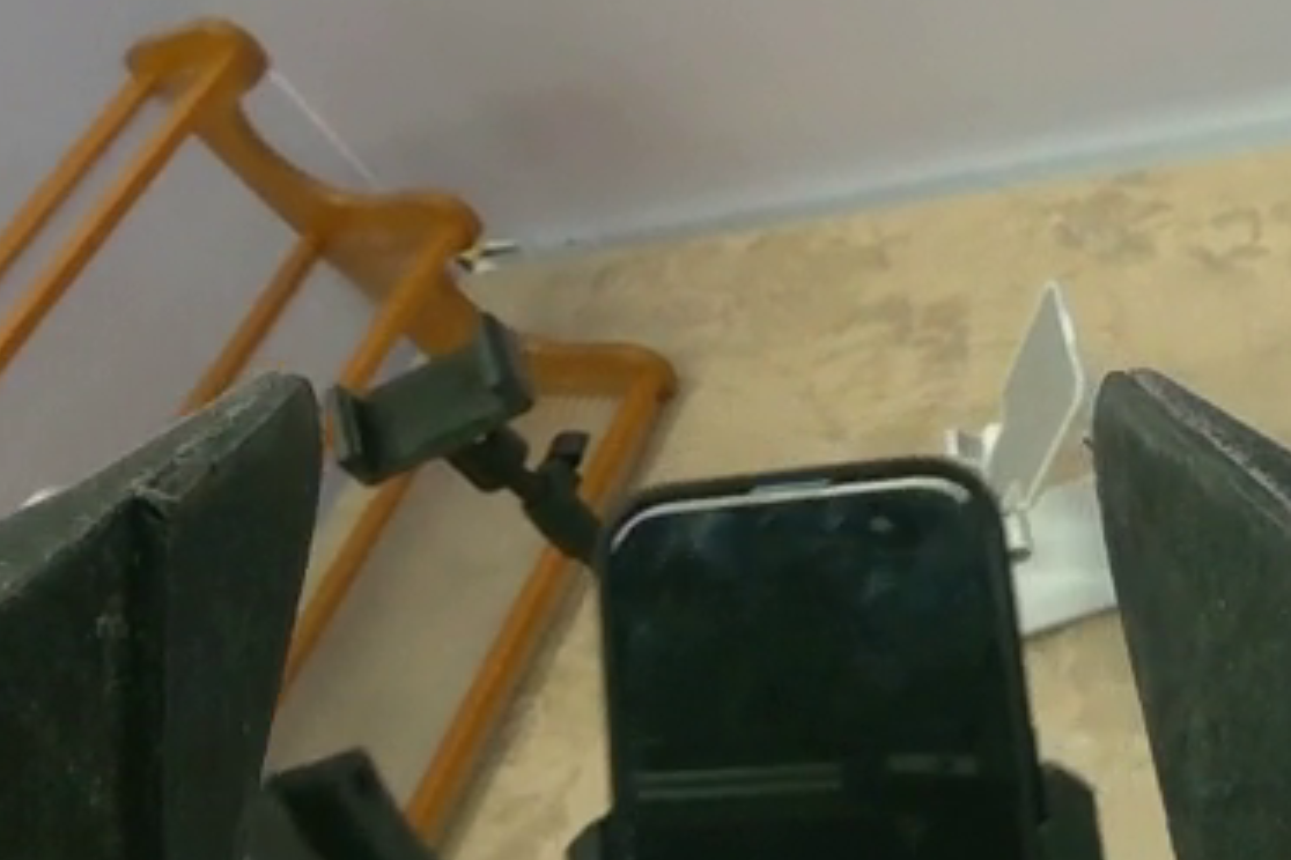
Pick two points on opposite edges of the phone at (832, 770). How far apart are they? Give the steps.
True size ≈ 7.3 cm
Endpoints: (615, 792), (1036, 751)
Size in the image = sqrt((1036 - 615)^2 + (792 - 751)^2) = 423 px
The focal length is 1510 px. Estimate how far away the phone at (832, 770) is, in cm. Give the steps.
Distance = focal length * true size / size in the image = 1510 * 7.3 / 423 = 26.1 cm
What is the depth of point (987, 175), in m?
0.834
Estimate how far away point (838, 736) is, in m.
0.257
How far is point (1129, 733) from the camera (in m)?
0.566
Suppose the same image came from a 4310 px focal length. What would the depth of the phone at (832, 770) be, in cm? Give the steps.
Distance = focal length * true size / size in the image = 4310 * 7.3 / 423 = 74.4 cm
